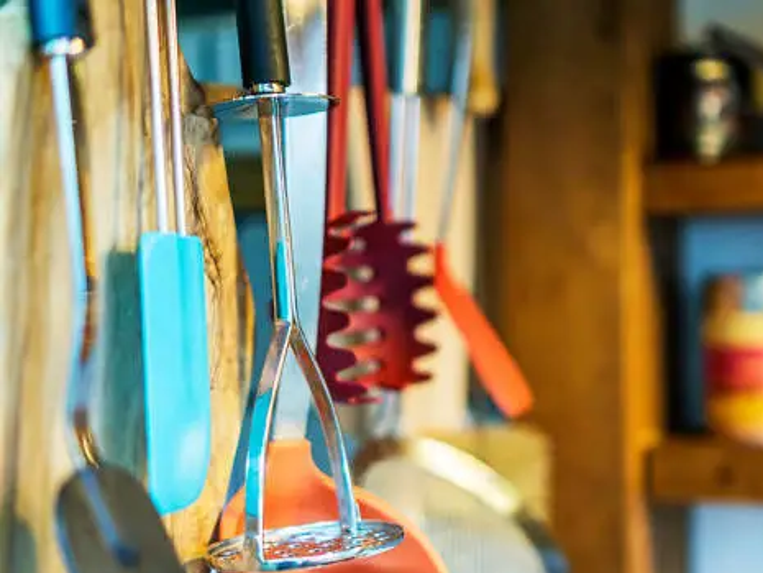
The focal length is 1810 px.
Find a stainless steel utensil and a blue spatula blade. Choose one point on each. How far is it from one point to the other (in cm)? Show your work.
Stainless steel utensil: at (471, 526), depth ≈ 90.9 cm
Blue spatula blade: at (176, 368), depth ≈ 68.0 cm
Gap across the image ≈ 13.5 cm
Depth gap = 90.9 - 68.0 = 22.9 cm
Total distance = √(gap across the image² + depth gap²) = √(13.5² + 22.9²) = 26.6 cm
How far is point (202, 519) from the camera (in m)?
0.733
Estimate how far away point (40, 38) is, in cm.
65.7
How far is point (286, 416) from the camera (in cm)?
74.8
